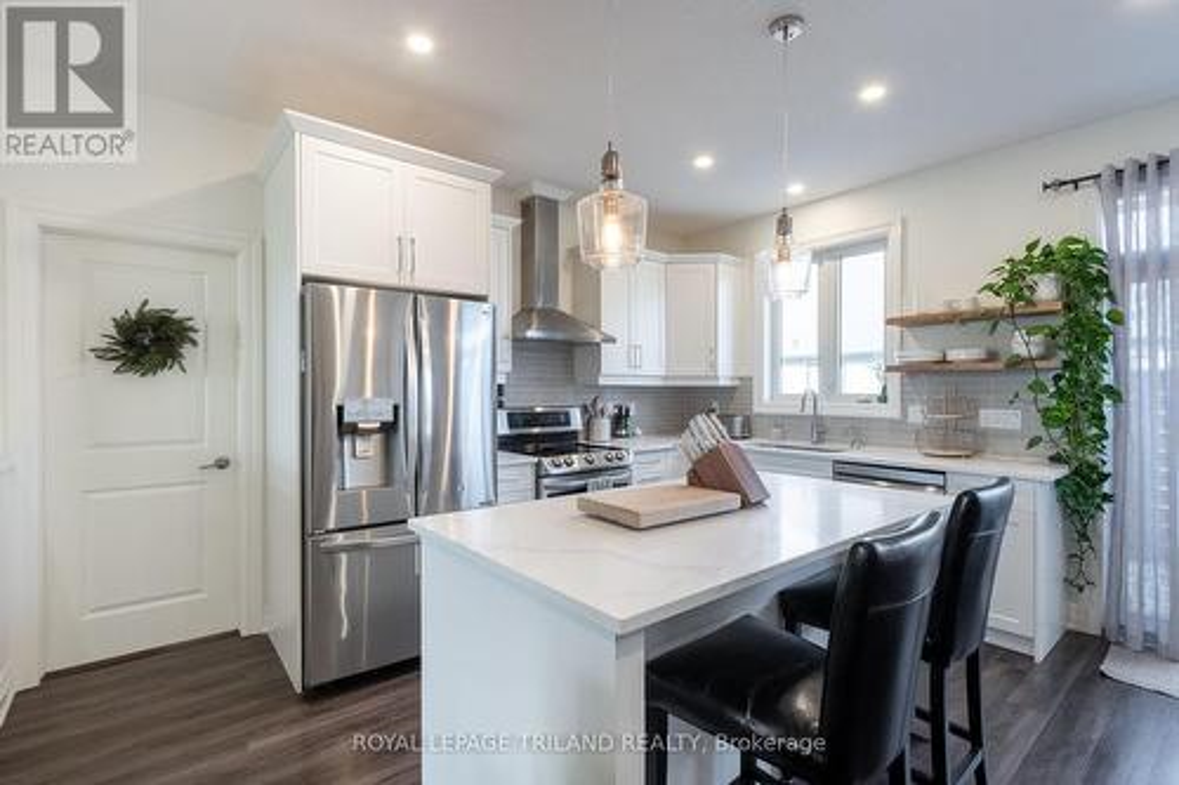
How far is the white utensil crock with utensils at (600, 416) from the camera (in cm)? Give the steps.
Opposite edges: (599, 395), (597, 442)
True size: about 36.6 cm
Apparent size = sqrt((599 - 597)^2 + (442 - 395)^2) = 47 px
Focal length: about 580 px
Depth = focal length * true size / apparent size = 580 * 36.6 / 47 = 451.7 cm
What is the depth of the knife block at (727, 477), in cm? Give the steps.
Opposite edges: (689, 467), (768, 497)
True size: about 28.3 cm
Apparent size = sqrt((768 - 689)^2 + (497 - 467)^2) = 85 px
Depth = focal length * true size / apparent size = 580 * 28.3 / 85 = 193.1 cm
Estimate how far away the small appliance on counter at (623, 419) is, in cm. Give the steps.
Opposite edges: (625, 403), (625, 438)
True size: about 28.8 cm
Apparent size = 438 - 403 = 35 px
Depth = focal length * true size / apparent size = 580 * 28.8 / 35 = 477.3 cm
